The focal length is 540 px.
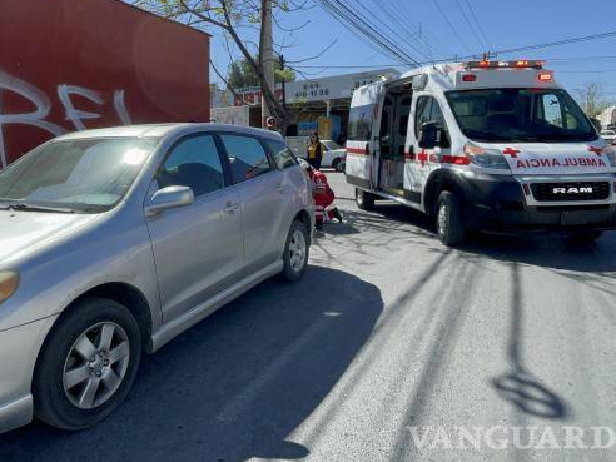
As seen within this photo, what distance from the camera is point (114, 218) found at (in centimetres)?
300

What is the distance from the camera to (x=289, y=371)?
3.58 meters

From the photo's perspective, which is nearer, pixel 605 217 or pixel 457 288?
pixel 457 288

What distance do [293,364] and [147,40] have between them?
8128 millimetres

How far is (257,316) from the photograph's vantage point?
4579 millimetres

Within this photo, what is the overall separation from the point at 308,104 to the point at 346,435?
31.0 metres

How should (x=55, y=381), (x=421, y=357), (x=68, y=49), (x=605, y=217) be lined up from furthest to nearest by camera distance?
1. (x=68, y=49)
2. (x=605, y=217)
3. (x=421, y=357)
4. (x=55, y=381)

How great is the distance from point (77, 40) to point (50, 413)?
713 cm

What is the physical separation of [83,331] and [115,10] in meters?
7.82

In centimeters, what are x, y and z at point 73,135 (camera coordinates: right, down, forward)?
(-189, -77, 411)

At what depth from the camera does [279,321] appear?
14.7 feet

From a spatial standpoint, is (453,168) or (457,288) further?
(453,168)

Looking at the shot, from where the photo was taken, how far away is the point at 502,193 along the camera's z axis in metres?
6.33

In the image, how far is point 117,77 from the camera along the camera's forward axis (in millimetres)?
8970

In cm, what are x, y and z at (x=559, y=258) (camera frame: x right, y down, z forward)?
(292, 32, 669)

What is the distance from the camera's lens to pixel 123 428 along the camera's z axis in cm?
286

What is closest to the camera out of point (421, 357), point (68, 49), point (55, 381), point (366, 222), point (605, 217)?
point (55, 381)

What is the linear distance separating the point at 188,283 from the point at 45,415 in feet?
4.11

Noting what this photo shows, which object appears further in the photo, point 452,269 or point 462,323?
point 452,269

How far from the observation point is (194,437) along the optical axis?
282cm

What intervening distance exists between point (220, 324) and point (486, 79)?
5131 mm

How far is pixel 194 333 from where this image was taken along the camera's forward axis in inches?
164

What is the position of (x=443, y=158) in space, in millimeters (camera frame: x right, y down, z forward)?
(1736, -943, 7159)
